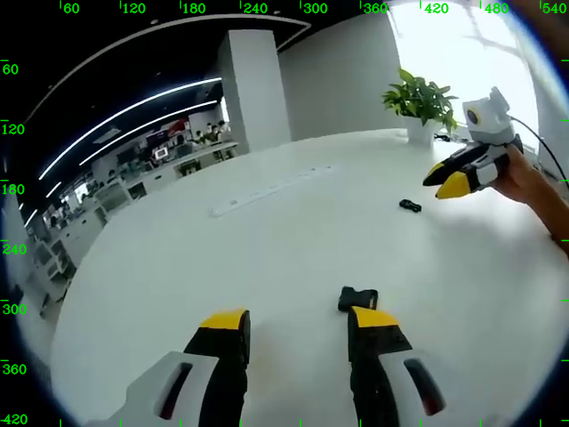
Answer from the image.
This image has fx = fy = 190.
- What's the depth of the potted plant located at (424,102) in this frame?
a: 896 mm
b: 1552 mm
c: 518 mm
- c
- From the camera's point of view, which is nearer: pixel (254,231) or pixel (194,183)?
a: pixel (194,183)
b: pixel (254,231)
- b
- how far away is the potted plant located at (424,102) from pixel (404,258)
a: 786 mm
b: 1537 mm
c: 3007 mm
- a
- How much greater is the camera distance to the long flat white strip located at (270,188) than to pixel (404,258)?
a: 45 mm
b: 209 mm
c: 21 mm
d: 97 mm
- b
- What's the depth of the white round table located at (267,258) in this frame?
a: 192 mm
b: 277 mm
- a
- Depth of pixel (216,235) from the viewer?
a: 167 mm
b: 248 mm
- b
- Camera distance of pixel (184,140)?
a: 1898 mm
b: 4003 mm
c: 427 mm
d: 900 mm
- b
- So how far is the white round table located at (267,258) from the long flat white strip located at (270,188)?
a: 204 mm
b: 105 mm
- a
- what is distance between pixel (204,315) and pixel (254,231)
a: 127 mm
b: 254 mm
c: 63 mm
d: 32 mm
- a
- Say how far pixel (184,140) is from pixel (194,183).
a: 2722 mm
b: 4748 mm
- b
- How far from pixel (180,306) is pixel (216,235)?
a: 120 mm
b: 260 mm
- a
